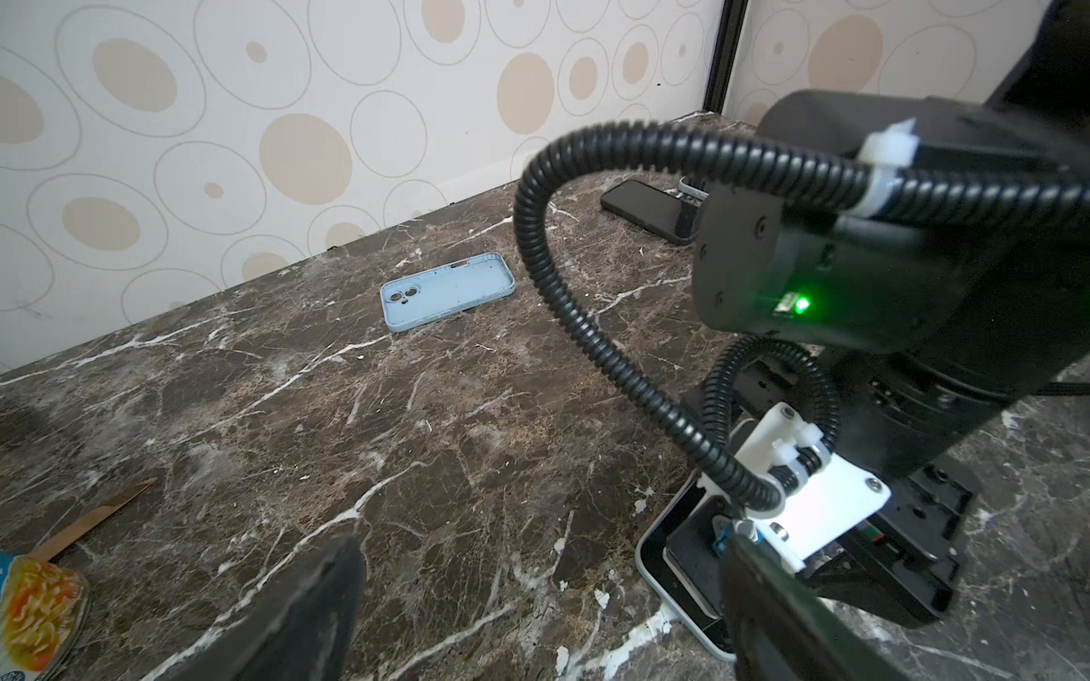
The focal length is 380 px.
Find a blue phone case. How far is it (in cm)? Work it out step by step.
Position in the image: (426, 296)
Edges: (383, 310), (508, 269)
Size in pixels = √((508 - 383)² + (310 - 269)²) = 132 px
True size ≈ 15.1 cm
Depth = focal length · true size / size in pixels = 380 · 15.1 / 132 = 43.5 cm
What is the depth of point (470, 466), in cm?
30.7
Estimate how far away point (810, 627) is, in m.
0.065
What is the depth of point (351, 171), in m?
0.532
